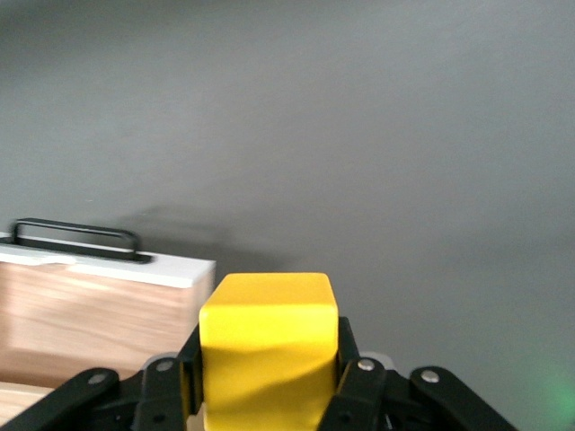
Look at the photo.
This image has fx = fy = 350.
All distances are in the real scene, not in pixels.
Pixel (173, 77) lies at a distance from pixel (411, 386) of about 52 centimeters.
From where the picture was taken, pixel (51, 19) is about 51 centimeters away.
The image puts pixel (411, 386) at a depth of 11 centimeters.
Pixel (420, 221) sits 52 centimeters from the camera.
